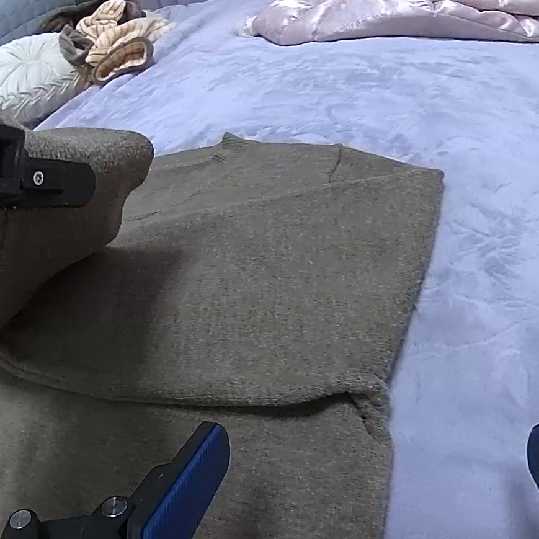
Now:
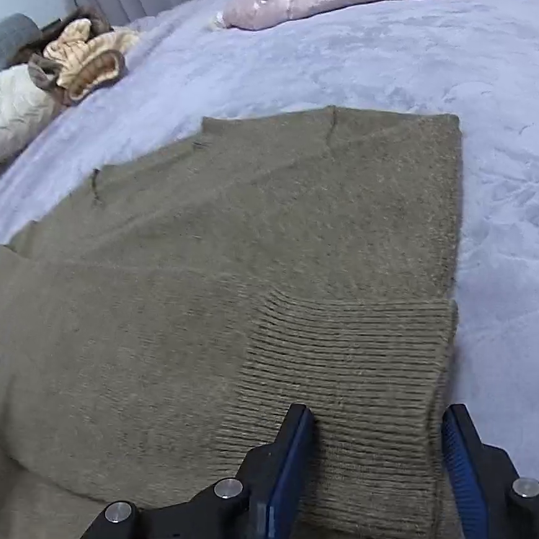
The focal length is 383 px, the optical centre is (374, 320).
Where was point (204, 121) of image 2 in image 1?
[225, 136]
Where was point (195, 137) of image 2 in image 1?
[214, 149]
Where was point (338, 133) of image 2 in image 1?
[340, 172]
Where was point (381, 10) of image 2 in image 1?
[399, 48]
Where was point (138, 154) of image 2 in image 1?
[159, 152]
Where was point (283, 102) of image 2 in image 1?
[297, 130]
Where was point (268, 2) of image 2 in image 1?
[297, 20]
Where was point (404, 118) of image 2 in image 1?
[398, 166]
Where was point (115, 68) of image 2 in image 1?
[142, 56]
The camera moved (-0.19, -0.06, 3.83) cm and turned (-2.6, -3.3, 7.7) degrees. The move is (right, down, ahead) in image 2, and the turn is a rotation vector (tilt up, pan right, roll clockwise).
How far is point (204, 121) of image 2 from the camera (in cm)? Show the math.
In image 1: (225, 136)
Lens distortion: too large to triangulate
Depth ≈ 23.8 cm
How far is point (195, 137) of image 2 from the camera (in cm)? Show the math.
In image 1: (214, 149)
Lens distortion: too large to triangulate
Depth ≈ 24.5 cm
